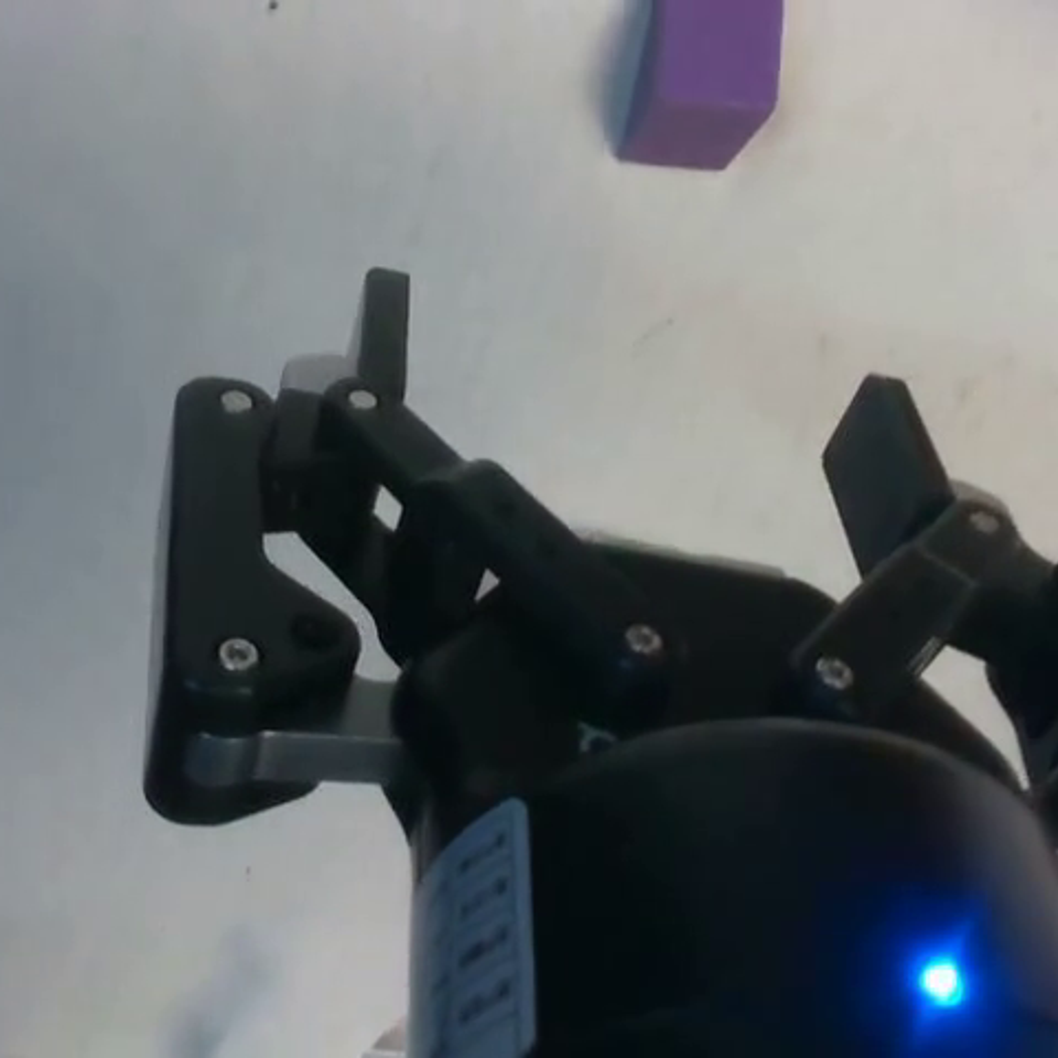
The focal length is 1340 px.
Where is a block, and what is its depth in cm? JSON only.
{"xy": [708, 71], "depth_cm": 31.5}
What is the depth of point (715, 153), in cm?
34.5
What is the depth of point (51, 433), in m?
0.407
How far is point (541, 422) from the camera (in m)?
0.406
